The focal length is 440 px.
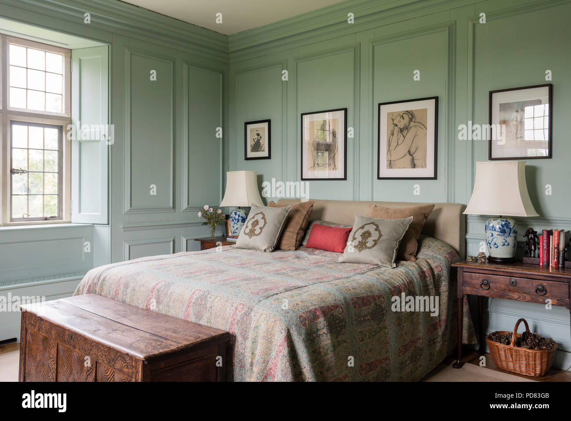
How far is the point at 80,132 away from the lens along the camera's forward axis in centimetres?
432

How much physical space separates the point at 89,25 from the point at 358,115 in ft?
8.50

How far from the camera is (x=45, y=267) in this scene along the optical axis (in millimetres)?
4023

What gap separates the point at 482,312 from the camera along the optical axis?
3.45m

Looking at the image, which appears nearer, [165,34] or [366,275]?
[366,275]

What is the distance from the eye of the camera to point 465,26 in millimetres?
3516

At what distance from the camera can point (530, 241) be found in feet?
9.87

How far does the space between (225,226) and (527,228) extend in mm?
3143

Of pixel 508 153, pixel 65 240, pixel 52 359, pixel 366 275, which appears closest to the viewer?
pixel 52 359

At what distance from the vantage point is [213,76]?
509cm

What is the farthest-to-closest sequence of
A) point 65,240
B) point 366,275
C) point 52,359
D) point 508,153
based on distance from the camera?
1. point 65,240
2. point 508,153
3. point 366,275
4. point 52,359

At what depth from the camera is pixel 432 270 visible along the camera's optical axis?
3047mm

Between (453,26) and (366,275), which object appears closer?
(366,275)

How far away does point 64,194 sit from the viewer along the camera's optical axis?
4.39 m

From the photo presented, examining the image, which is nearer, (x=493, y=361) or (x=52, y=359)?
(x=52, y=359)

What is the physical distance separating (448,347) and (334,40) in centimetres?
297

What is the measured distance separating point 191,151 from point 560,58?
3495 mm

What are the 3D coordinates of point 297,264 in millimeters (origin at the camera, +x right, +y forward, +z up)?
(80, 3035, -370)

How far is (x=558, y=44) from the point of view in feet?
10.2

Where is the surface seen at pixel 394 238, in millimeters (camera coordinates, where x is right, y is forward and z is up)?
(748, 3031, -193)

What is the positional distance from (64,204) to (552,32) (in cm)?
443

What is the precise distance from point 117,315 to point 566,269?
8.75 feet

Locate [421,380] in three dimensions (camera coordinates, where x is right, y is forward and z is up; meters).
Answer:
(0.85, 2.77, -1.06)
